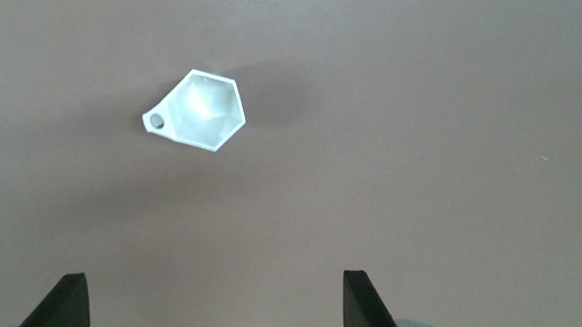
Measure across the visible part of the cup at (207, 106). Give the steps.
Actual size: about 9.9 cm
Opposite edges: (173, 139), (235, 81)
Size in the image = sqrt((235 - 173)^2 + (139 - 81)^2) = 85 px
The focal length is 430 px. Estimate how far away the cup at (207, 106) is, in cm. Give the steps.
Distance from the camera = focal length * actual size / size in the image = 430 * 9.9 / 85 = 50.1 cm
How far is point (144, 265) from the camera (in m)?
0.585
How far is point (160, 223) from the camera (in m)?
0.573
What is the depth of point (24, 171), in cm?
55.7
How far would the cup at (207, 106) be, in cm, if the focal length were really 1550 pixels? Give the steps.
Distance from the camera = focal length * actual size / size in the image = 1550 * 9.9 / 85 = 180.5 cm
